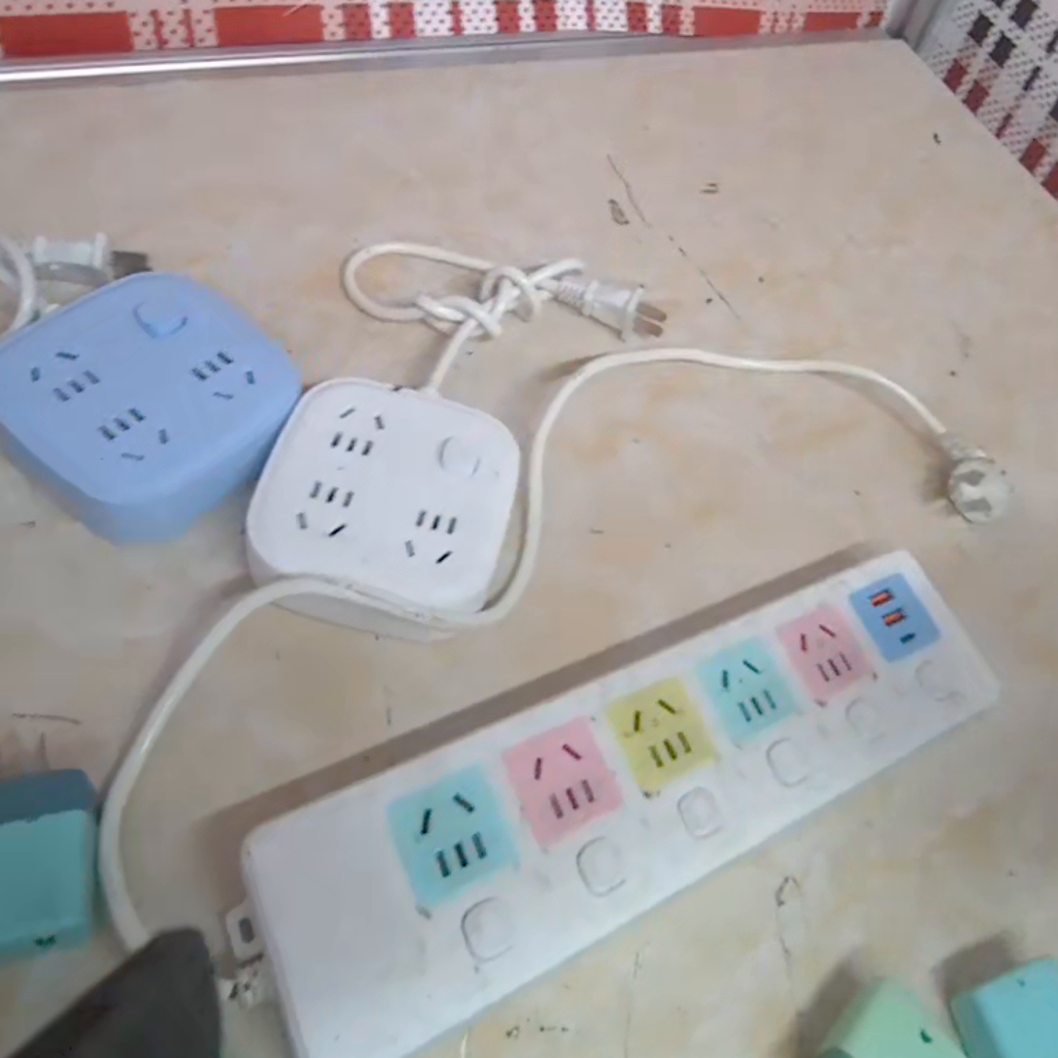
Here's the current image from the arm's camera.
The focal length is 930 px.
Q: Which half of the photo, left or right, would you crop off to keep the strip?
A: Right
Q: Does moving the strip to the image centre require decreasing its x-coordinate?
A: No
